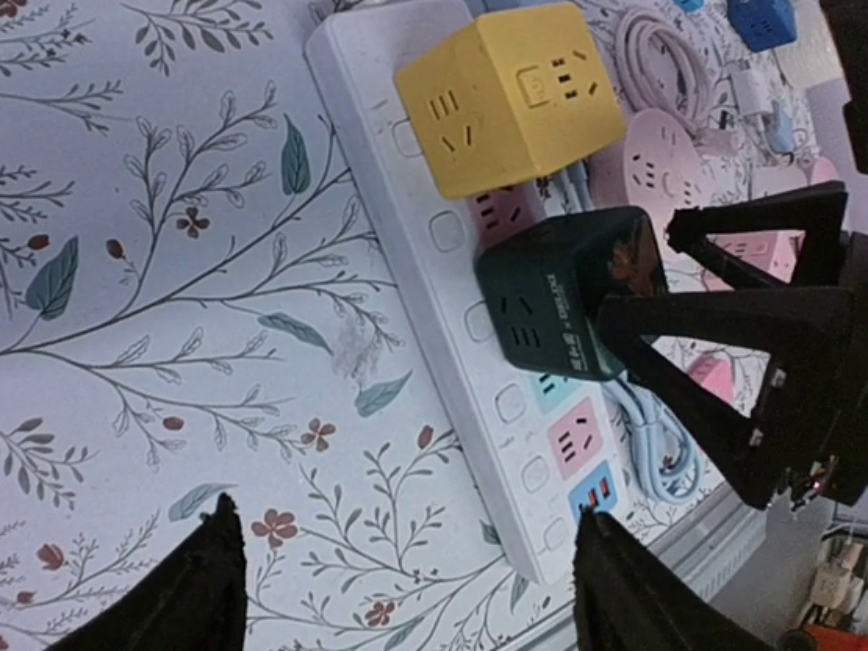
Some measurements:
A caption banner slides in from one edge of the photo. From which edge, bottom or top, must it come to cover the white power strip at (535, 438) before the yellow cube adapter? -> bottom
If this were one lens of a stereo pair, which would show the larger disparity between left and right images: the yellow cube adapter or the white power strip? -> the yellow cube adapter
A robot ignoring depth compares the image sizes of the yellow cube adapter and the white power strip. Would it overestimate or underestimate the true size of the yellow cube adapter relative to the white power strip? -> overestimate
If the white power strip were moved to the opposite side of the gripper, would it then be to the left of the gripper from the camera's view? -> yes
